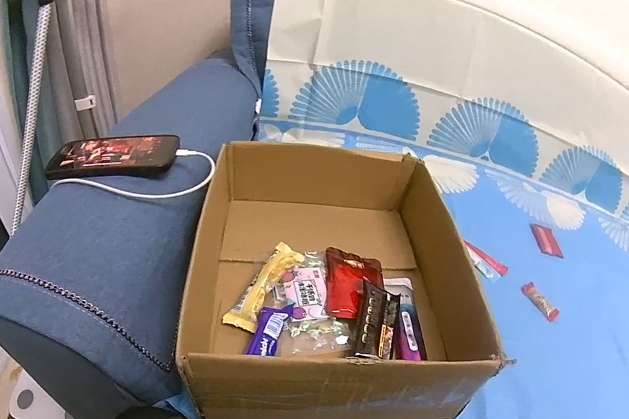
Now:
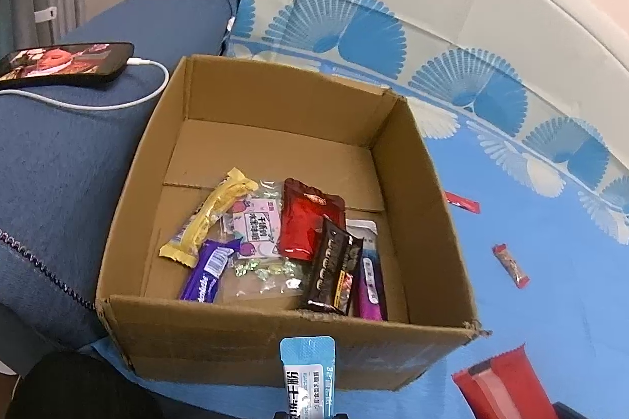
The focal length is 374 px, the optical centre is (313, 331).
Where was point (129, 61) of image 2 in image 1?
[177, 153]
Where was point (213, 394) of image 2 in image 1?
out of view
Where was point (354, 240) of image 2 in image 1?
[392, 297]
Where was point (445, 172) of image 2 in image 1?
[470, 223]
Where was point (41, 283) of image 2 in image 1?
[123, 346]
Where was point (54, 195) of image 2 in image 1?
[129, 272]
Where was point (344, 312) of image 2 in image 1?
[388, 359]
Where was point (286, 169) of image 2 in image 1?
[325, 238]
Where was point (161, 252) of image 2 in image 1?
[224, 320]
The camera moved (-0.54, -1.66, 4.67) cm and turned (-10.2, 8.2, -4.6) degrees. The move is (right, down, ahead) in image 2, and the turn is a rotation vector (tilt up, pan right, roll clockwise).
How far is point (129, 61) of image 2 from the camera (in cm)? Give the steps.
In image 1: (177, 153)
Lens distortion: too large to triangulate
Depth by eye ≈ 25.1 cm
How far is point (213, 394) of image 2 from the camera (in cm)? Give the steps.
In image 1: out of view, so can't triangulate
Depth by eye ≈ 32.9 cm
